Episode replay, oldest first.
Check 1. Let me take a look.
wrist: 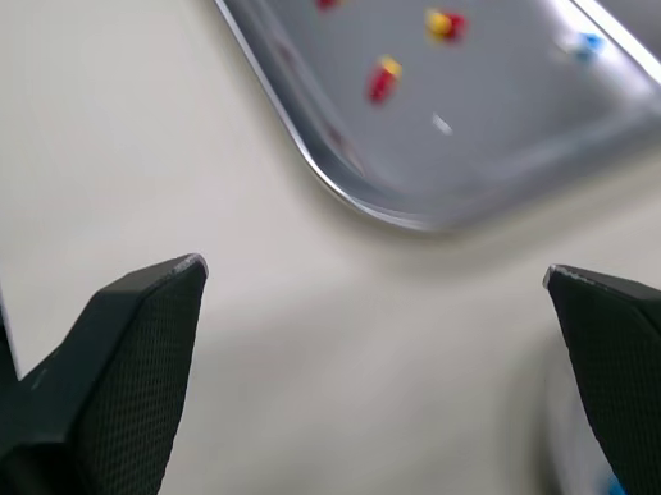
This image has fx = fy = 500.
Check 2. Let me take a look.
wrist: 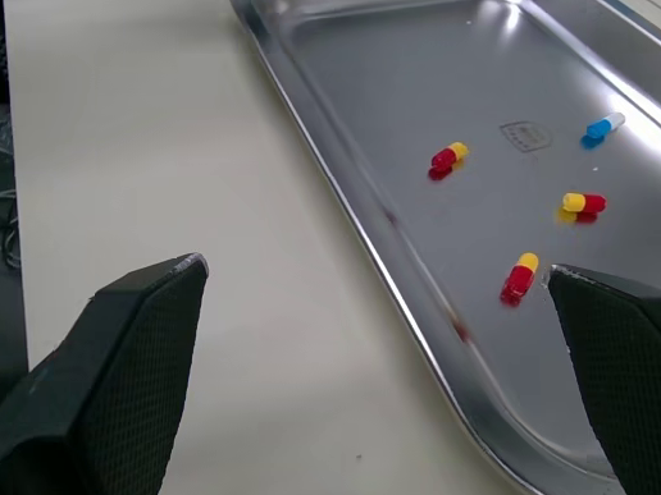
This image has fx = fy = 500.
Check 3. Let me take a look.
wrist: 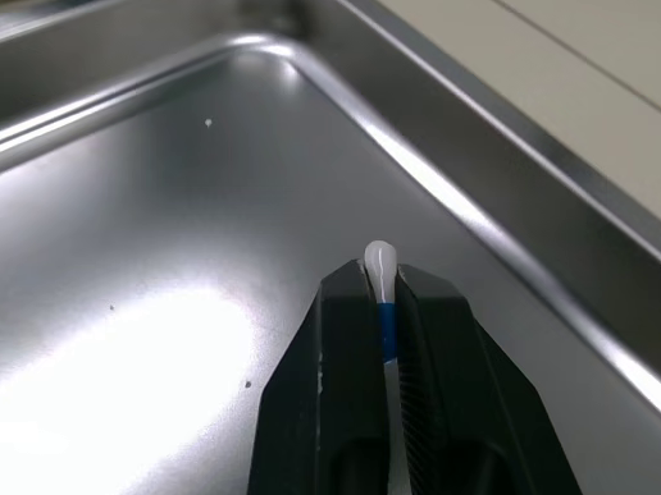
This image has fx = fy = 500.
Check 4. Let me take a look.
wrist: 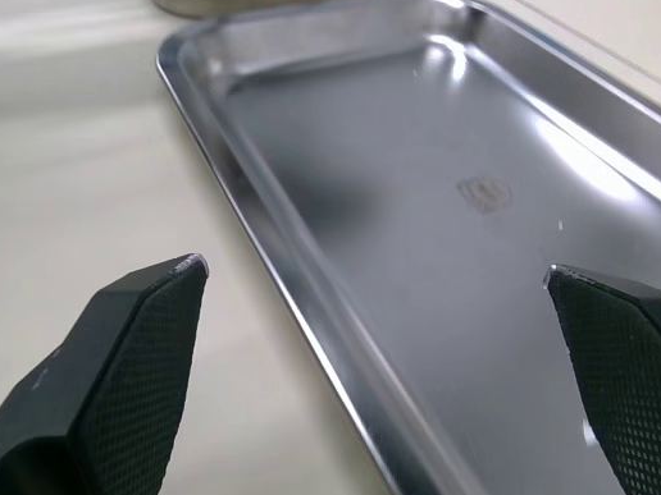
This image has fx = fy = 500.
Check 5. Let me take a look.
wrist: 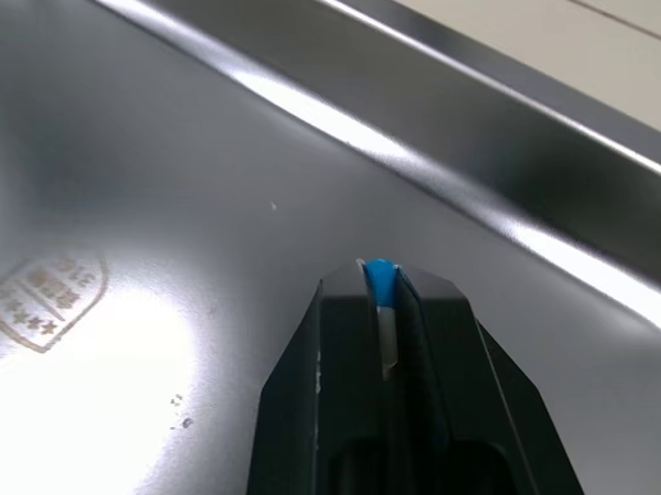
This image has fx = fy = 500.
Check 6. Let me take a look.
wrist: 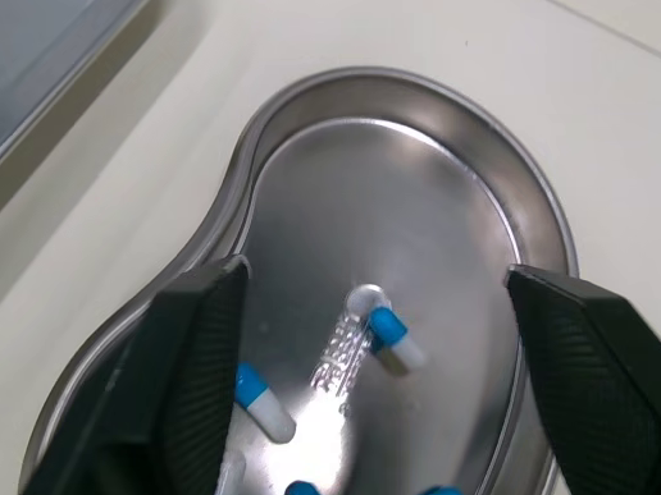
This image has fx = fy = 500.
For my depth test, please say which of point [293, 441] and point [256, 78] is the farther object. Point [256, 78].
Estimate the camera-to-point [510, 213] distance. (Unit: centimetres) About 18.0cm.
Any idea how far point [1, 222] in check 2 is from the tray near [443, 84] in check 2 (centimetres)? About 115.3cm.
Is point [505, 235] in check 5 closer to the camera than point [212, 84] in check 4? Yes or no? Yes.
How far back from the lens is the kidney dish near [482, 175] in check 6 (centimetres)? About 17.9cm.
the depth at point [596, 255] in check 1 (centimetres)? About 18.2cm.
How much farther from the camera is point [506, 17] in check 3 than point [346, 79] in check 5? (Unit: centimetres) 8.7cm.
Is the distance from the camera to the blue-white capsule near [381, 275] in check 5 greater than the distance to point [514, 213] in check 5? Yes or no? No.
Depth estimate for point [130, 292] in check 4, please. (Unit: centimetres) About 7.6cm.
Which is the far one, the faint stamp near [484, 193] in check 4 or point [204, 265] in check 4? The faint stamp near [484, 193] in check 4.
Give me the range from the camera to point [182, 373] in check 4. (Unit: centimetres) About 8.7cm.
